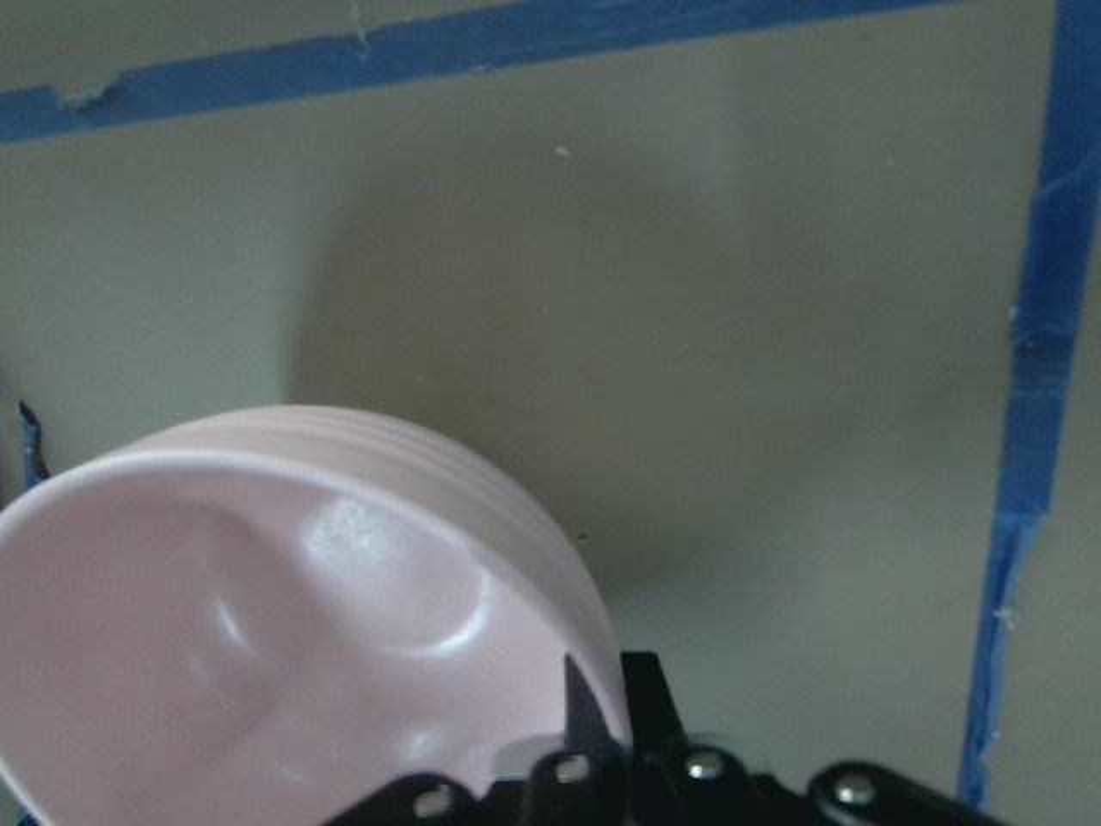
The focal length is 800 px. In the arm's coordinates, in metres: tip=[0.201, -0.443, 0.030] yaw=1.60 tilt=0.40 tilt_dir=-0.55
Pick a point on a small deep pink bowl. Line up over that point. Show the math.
Small deep pink bowl: pixel (272, 611)
Spot straight below the gripper: (638, 595)
Error right in the picture ≈ -0.076 m
Error up in the picture ≈ 0.008 m (as if seen from straight overhead; perspective puts the point's pixel below the landing spot)
Picture right, in the arm's axes = (cos(yaw), sin(yaw)) = (cos(1.60), sin(1.60)) = (-0.029, 1.000)
Picture up, in the arm's axes = (-sin(yaw), cos(yaw)) = (-1.000, -0.029)
Move = error right * picture right + error up * picture up = -0.076 * (-0.029, 1.000) + 0.008 * (-1.000, -0.029) = (-0.006, -0.076) m
New position = tip + move = (0.201, -0.443) + (-0.006, -0.076) = (0.195, -0.519) m
Length of the move = sqrt((-0.006)^2 + (-0.076)^2) = 0.076 m
Lined up already (within 0.02 m)? 0.076 >= 0.02, so no
